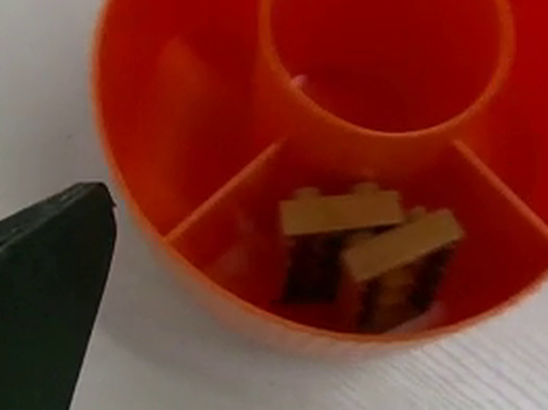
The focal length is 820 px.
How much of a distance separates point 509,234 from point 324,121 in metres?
0.07

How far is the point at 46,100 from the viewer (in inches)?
12.26

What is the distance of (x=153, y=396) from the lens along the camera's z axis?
0.938 feet

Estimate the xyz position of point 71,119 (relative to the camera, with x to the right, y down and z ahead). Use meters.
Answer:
(-0.074, -0.032, 0.310)

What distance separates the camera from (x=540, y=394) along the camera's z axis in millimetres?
292

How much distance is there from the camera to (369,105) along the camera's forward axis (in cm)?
29.5

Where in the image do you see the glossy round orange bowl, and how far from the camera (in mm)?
[157,59], 278 mm

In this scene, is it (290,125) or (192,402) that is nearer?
(290,125)

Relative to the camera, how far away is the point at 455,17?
0.715 ft

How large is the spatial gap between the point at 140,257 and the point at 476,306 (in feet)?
0.42

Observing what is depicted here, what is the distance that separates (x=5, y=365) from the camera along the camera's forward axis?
11.8 cm

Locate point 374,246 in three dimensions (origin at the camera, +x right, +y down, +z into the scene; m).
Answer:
(0.026, 0.010, 0.210)

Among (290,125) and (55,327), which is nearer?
(55,327)

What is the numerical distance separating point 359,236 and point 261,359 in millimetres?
93

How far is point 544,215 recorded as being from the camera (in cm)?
23.5

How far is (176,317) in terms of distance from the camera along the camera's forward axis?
0.29 metres

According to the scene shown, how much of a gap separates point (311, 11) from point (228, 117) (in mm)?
68

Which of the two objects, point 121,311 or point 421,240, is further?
point 121,311
